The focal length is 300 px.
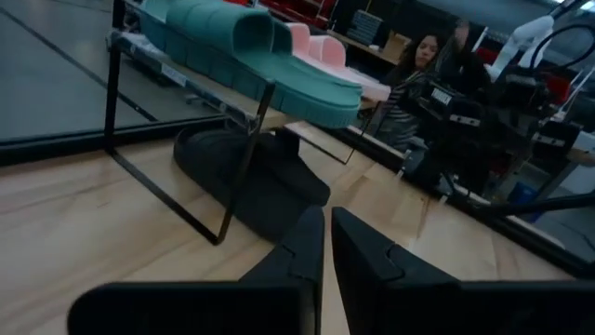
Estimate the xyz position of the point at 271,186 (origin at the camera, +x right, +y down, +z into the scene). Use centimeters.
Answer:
(-3.8, 2.2, 40.2)

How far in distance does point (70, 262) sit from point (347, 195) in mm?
392

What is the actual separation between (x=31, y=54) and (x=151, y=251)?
10.034ft

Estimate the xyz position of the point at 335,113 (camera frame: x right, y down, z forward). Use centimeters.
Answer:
(3.3, -5.3, 28.4)

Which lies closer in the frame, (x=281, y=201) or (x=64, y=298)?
(x=64, y=298)

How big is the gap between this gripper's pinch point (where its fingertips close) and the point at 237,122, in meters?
0.18

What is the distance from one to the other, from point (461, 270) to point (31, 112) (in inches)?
91.54

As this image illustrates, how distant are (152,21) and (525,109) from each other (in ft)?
1.81

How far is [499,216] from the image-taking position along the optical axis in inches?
26.13

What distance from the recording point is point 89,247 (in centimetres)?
25.9

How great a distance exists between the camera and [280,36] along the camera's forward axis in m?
0.43

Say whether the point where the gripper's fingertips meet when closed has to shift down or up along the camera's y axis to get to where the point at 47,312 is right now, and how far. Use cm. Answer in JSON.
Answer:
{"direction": "down", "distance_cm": 7.9}

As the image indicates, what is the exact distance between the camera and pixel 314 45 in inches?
21.10

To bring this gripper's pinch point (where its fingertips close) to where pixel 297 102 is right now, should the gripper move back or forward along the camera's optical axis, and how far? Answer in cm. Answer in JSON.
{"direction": "forward", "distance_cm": 17.4}

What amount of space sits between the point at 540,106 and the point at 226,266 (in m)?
0.53

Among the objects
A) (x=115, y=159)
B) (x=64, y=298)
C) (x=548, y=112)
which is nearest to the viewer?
(x=64, y=298)

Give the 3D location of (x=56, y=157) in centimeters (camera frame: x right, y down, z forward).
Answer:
(-27.4, -1.4, 33.4)

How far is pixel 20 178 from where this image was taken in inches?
11.54

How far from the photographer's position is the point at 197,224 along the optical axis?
1.079 feet

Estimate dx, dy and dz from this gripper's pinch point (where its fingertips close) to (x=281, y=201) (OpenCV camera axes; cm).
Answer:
(-3.3, 2.1, 27.3)

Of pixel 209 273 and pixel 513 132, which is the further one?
pixel 513 132

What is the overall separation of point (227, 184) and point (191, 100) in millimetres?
2740

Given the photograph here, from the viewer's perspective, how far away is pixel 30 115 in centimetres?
173.9

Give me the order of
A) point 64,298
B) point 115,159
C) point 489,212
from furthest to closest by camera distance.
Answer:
point 489,212 > point 115,159 > point 64,298

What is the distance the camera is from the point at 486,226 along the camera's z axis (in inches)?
25.69

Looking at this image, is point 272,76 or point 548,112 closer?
point 272,76

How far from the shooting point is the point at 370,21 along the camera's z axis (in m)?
3.81
